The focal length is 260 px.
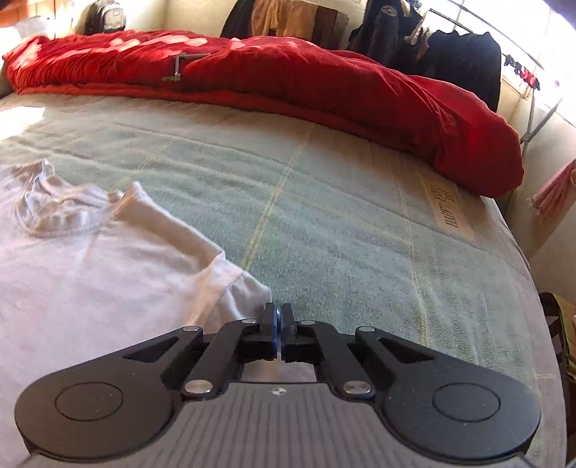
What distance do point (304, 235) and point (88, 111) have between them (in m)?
0.492

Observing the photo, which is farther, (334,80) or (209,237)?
(334,80)

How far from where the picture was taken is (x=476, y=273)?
26.1cm

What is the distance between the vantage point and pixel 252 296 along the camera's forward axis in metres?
0.166

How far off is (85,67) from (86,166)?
0.504 metres

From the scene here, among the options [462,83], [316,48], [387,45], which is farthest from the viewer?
[462,83]

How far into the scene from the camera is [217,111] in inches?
16.26

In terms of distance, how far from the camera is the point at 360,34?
891mm

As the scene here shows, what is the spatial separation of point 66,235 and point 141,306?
105 millimetres

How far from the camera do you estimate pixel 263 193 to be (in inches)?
10.37

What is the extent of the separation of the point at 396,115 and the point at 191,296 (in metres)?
0.442

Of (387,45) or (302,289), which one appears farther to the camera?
(387,45)

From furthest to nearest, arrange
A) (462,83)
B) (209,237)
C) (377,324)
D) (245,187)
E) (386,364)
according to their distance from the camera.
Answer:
(462,83), (245,187), (209,237), (377,324), (386,364)

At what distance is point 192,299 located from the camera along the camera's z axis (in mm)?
160

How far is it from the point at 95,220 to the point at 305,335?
0.651 ft

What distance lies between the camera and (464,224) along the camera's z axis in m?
0.336

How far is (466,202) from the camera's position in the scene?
0.393 metres

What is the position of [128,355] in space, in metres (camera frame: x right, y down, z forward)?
(-0.045, 0.033, 0.067)

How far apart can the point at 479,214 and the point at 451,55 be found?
147.2cm

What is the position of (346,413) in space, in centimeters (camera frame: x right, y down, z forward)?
(1.5, 3.6, 4.9)

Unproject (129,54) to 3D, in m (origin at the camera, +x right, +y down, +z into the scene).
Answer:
(-0.359, -0.465, 0.443)

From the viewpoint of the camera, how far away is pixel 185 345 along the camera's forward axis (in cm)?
7.7

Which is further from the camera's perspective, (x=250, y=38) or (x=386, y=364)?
(x=250, y=38)
